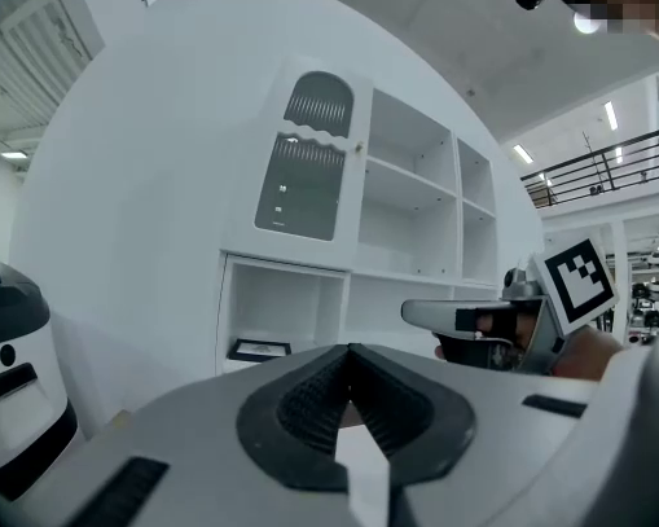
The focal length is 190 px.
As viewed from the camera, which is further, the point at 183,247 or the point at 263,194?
the point at 183,247

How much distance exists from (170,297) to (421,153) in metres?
1.140

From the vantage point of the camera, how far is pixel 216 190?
551mm

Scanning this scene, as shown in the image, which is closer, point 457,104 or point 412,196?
point 412,196

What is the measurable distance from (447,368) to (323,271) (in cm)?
38.3

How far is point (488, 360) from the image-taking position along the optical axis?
15.8 centimetres

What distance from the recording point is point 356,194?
46.1cm

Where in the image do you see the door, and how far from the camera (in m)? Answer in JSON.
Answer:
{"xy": [304, 171], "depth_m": 0.431}

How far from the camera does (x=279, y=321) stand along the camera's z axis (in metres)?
0.639

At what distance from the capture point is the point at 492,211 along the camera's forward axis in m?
0.684

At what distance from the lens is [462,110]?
1023 millimetres

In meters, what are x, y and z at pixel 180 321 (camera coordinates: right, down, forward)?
(-0.439, 0.179, 0.503)

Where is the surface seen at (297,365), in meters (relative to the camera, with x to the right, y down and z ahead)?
(-0.016, 0.049, 0.089)

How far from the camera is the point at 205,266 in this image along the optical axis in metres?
0.530

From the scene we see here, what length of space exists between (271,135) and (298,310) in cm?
52.9

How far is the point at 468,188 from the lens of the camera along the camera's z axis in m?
0.791

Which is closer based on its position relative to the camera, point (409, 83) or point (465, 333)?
point (465, 333)

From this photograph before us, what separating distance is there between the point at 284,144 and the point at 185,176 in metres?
0.370
